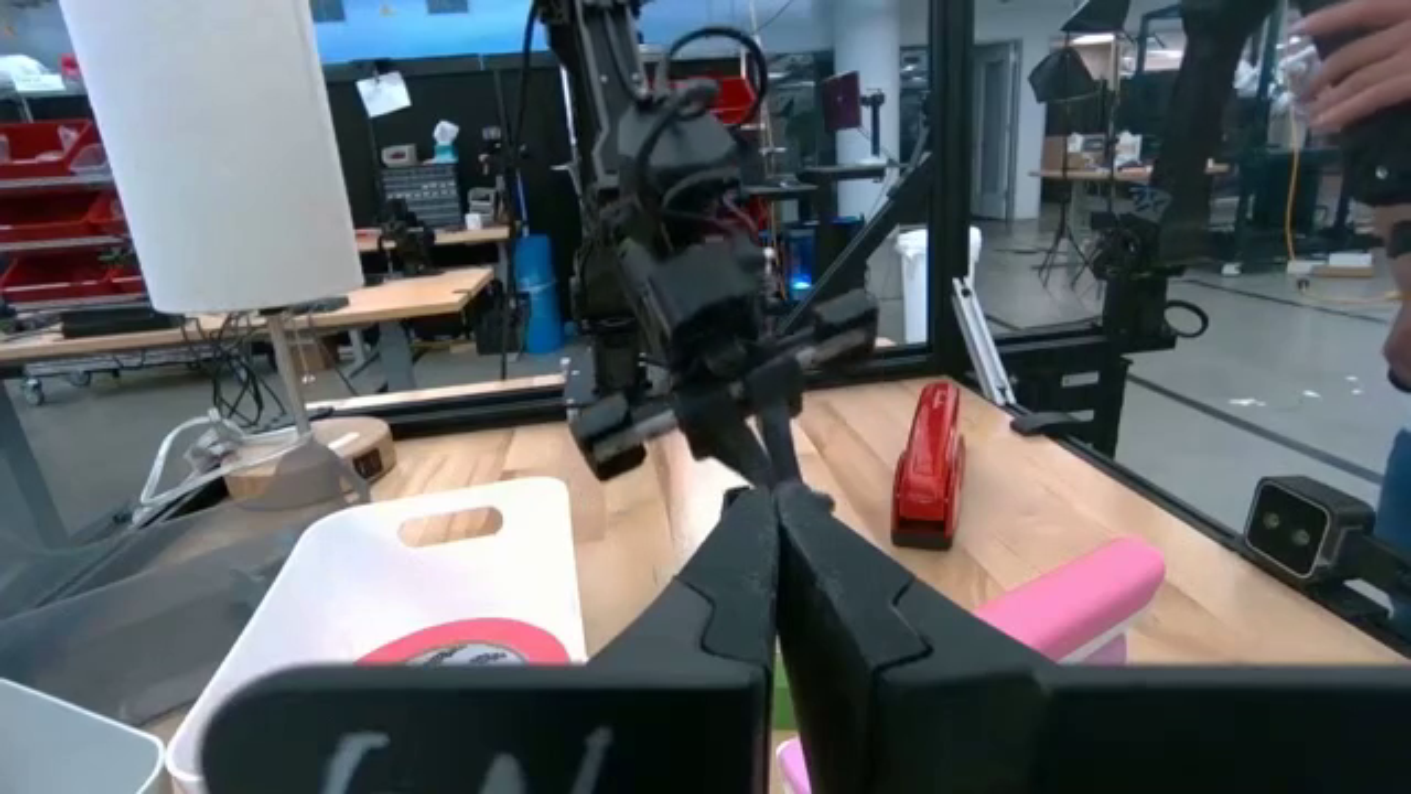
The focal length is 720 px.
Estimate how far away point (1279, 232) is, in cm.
477.7
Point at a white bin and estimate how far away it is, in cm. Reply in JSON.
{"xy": [71, 753], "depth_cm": 26.4}
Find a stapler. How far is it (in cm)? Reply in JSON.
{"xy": [933, 459], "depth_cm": 48.2}
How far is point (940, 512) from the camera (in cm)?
45.2
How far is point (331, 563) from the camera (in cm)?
38.1
